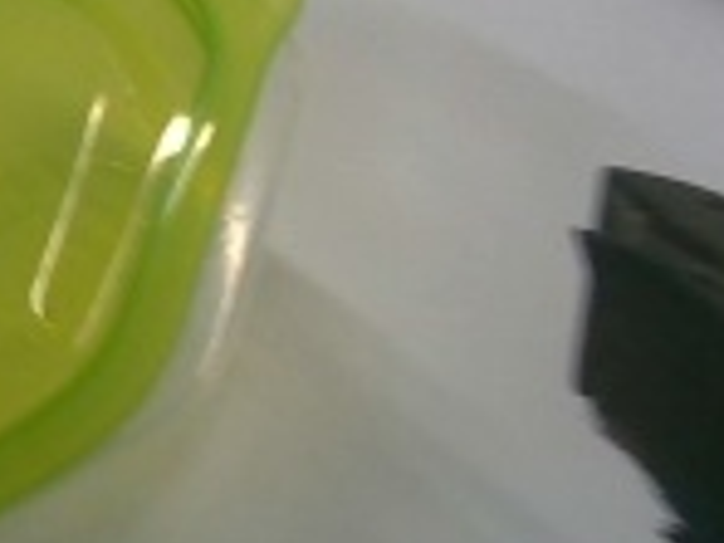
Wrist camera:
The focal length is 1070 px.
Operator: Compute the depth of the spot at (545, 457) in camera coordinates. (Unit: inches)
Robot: 6.5
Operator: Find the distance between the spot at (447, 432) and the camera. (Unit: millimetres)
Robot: 169
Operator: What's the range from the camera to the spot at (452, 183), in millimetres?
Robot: 187
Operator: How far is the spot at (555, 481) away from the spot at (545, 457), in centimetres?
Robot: 0.4
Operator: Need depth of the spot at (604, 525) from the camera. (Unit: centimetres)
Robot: 16.1
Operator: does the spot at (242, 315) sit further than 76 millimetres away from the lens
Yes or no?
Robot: yes
